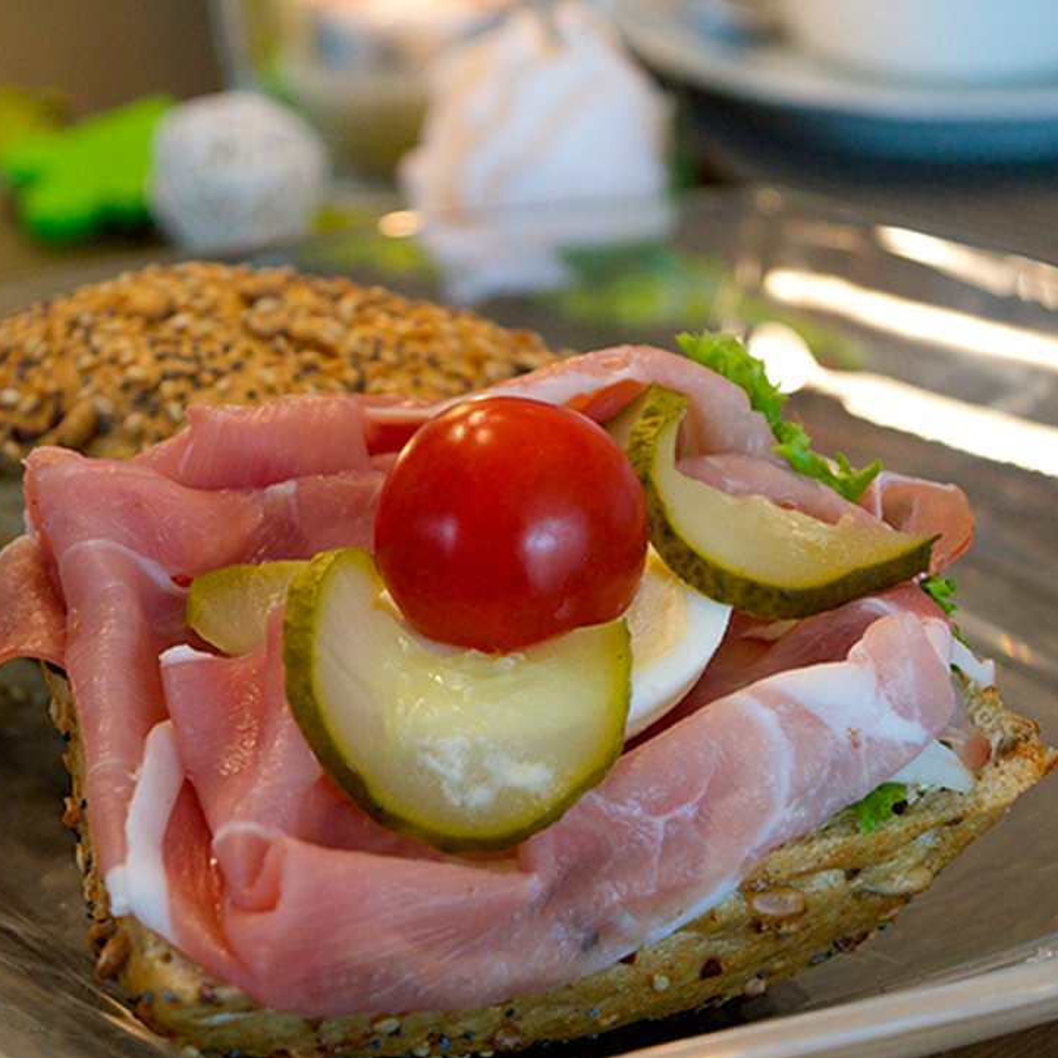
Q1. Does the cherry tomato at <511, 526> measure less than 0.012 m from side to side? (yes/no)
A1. no

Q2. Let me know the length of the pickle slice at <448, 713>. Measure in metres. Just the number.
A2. 0.034

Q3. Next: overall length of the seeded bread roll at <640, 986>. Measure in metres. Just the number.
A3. 0.100

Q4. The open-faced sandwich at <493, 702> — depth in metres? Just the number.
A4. 0.243

